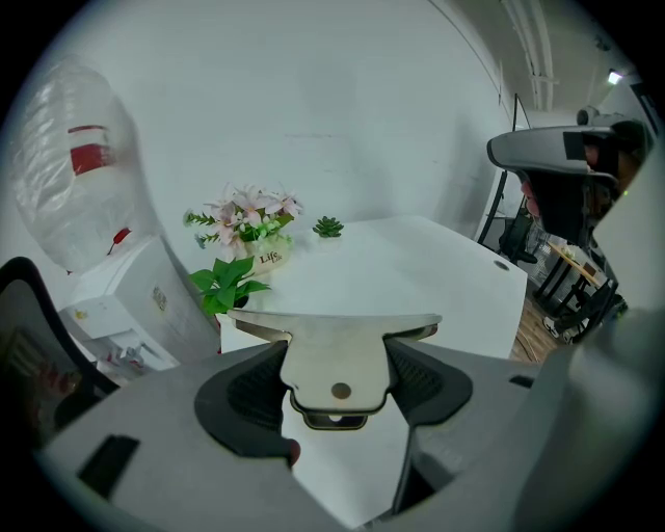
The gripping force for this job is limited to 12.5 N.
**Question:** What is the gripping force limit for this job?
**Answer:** The gripping force limit is 12.5 N.

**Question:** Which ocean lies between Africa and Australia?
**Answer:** The Indian Ocean lies between Africa and Australia.

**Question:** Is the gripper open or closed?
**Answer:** The gripper is partly open, with its black fingers apart on either side of a metal piece.

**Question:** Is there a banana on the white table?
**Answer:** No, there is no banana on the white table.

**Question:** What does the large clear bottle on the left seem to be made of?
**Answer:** Clear plastic

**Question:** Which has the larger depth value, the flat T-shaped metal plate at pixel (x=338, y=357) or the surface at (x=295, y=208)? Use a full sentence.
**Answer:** Seen from the camera, of the flat T-shaped metal plate at pixel (x=338, y=357) and the surface at (x=295, y=208) the further one is the surface at (x=295, y=208).

